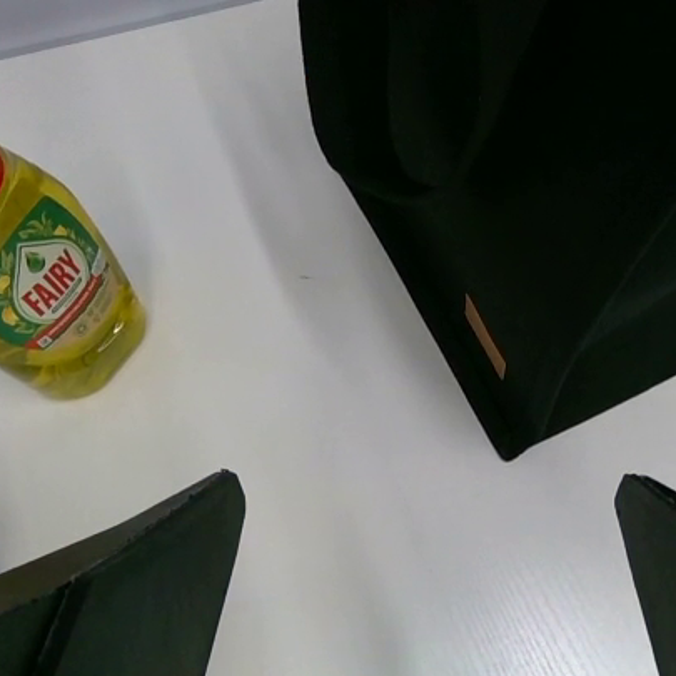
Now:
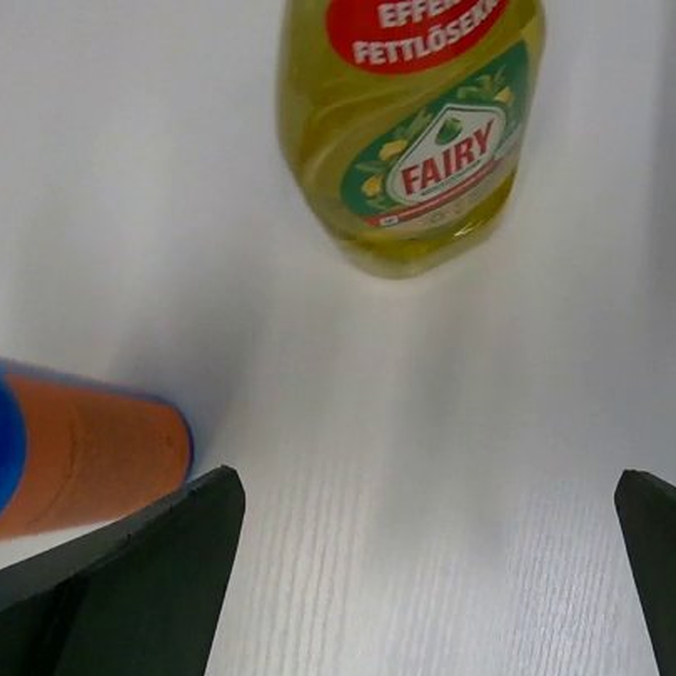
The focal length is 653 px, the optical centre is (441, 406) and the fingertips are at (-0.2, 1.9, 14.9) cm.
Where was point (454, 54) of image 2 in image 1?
out of view
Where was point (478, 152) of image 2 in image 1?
[73, 272]
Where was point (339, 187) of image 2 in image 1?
out of view
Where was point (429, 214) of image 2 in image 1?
[72, 327]
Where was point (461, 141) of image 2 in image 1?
[51, 266]
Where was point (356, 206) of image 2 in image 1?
[10, 337]
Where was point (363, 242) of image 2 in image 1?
[46, 369]
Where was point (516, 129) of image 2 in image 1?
[98, 253]
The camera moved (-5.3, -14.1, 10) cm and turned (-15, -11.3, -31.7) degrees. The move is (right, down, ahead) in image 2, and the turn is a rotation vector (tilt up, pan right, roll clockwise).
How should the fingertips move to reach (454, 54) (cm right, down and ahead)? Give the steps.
Same point in image 1: out of view, so can't triangulate
Depth by eye ≈ 15.2 cm
Right of the camera = (x - centre x) × depth / focal length = (454 - 441) × 15.2 / 653 = 0.3 cm
Down from the camera = (y - centre y) × depth / focal length = (54 - 406) × 15.2 / 653 = -8.2 cm
Offset = (right, down, depth) - fingertips = (0.3, -8.2, 15.2) - (-0.2, 1.9, 14.9) = (0.5, -10.1, 0.3) cm
Between the fingers? no
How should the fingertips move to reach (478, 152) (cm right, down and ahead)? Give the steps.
Same point in image 1: (73, 272)
Lens distortion: small
Corrected for the turn = (73, 272) rotated by (15, 11.3, 31.7) degrees = (362, -50)
Shift in y = -50 - 152 = -202 px
Pixels from centre = -50 - 406 = -456 px
Depth = (focal length × move down - pixels from centre × move ahead) / shift = (653 × (-14.1) - (-456) × 10) / (-202) = (-9207.3 - (-4560)) / (-202) = -4647.3 / (-202) = 23.0 cm
Right of the camera = (x - centre x) × depth / focal length = (478 - 441) × 23.0 / 653 = 1.3 cm
Down from the camera = (y - centre y) × depth / focal length = (152 - 406) × 23.0 / 653 = -8.9 cm
Offset = (right, down, depth) - fingertips = (1.3, -8.9, 23.0) - (-0.2, 1.9, 14.9) = (1.5, -10.8, 8.1) cm
Between the fingers? no
